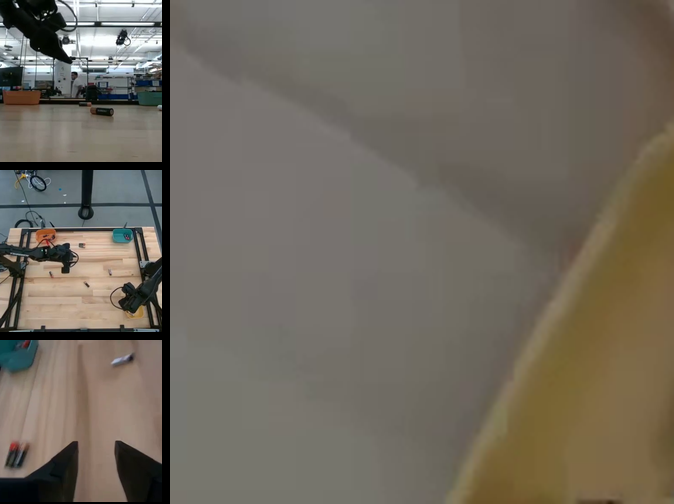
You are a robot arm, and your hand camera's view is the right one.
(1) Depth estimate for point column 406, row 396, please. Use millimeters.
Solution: Roughly 211 mm
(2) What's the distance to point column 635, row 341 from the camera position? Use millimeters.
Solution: Roughly 190 mm
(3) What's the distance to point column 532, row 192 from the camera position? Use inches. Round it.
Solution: Roughly 8 in
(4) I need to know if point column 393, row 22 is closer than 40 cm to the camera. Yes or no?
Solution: Yes
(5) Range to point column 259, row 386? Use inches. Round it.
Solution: Roughly 9 in
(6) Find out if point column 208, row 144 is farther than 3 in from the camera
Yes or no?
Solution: Yes
